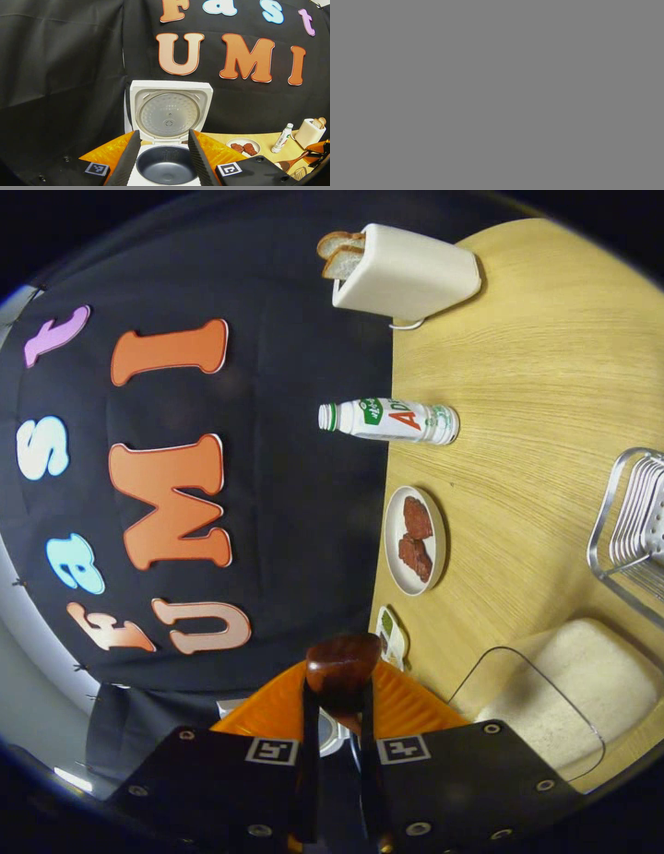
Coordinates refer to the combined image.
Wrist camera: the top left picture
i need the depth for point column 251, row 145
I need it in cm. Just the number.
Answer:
55.1
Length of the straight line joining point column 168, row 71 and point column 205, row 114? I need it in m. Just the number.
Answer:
0.594
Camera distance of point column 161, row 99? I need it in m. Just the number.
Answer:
0.371
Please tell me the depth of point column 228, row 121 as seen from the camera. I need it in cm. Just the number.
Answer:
82.2
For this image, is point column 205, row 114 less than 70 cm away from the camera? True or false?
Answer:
true
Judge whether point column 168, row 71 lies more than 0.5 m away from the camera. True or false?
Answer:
true
